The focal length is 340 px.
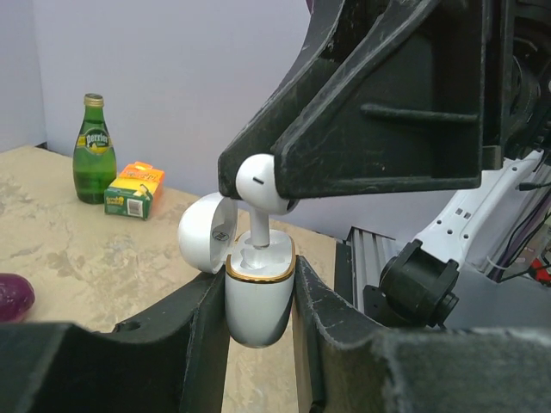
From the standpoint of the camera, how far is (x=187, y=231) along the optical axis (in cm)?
10.1

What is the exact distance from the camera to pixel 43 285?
16.65 inches

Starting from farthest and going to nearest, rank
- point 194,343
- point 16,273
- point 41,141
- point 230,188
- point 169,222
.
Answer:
point 41,141, point 169,222, point 16,273, point 230,188, point 194,343

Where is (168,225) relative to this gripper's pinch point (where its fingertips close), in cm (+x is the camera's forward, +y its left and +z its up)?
(44.7, 19.2, -0.5)

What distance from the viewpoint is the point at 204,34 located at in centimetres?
61.6

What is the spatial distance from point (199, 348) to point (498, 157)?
12.1cm

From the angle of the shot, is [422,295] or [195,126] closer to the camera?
[422,295]

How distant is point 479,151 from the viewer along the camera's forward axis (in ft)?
0.368

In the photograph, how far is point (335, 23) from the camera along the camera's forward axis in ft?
0.423

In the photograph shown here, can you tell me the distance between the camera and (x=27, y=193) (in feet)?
1.900

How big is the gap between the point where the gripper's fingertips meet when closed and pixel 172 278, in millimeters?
379

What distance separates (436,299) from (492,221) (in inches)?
15.03

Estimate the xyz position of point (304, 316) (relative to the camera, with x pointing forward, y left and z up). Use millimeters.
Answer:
(85, -6, -27)

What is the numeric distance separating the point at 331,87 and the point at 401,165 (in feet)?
0.112

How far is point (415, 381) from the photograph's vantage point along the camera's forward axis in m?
0.030

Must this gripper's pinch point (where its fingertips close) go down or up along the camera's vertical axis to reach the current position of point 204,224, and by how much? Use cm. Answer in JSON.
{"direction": "up", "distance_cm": 2.0}

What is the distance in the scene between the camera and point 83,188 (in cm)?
57.9

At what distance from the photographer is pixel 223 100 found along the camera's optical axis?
2.175 feet

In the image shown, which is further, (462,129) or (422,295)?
(422,295)

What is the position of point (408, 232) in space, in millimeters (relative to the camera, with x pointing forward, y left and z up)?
(724, -276, -51)

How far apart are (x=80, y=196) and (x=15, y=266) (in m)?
0.182

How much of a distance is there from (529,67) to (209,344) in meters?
0.232

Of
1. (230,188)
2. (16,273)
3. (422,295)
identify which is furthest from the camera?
(16,273)

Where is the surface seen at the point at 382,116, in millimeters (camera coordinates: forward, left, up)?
(98, -30, 27)

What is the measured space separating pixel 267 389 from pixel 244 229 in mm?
319

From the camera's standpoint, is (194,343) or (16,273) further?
(16,273)

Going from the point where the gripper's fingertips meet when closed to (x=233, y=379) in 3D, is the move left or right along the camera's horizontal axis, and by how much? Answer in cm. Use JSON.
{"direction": "left", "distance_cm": 4.5}
